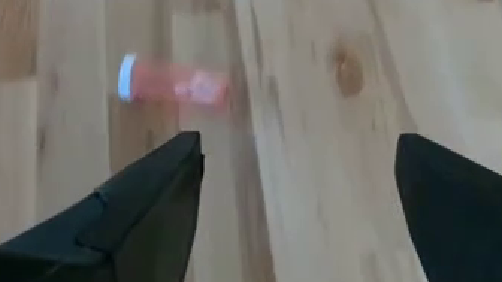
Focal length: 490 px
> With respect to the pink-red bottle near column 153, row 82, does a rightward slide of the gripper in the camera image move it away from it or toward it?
away from it
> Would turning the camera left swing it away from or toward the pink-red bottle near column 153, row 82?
toward
